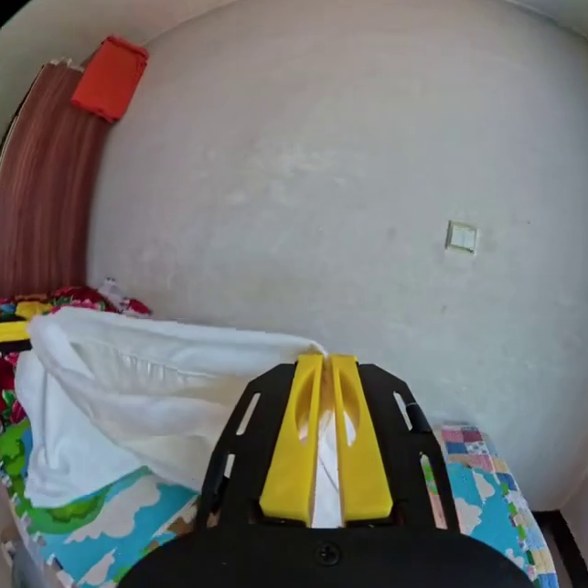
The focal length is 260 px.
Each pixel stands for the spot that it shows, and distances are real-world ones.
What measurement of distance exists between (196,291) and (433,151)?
1458mm

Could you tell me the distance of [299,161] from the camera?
1272 mm

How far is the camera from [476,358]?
1.024 m

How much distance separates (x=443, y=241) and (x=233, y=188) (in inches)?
43.50

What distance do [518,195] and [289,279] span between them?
1.239 metres

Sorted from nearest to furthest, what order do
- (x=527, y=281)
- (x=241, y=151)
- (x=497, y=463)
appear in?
(x=497, y=463), (x=527, y=281), (x=241, y=151)

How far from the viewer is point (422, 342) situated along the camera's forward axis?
1112 mm

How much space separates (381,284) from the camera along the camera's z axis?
1170mm

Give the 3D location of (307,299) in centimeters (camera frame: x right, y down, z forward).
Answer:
(6.6, 2.5, 128.2)

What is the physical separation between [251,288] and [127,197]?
1.255 meters

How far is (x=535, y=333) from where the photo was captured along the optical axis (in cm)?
91.9

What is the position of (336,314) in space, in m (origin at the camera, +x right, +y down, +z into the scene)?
(0.206, 0.094, 1.237)

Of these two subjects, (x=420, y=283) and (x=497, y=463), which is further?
(x=420, y=283)

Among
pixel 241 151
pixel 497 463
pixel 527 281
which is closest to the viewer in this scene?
pixel 497 463

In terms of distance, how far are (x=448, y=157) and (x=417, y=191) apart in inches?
10.03

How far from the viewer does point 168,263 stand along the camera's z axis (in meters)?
1.545

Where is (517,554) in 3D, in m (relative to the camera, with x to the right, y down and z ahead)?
(0.555, 0.615, 0.245)

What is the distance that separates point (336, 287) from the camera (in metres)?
1.236

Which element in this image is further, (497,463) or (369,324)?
(369,324)

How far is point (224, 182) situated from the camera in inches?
55.29

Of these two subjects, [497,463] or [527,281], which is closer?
[497,463]

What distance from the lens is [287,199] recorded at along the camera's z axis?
1298 millimetres

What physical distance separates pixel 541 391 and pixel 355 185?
1452 millimetres
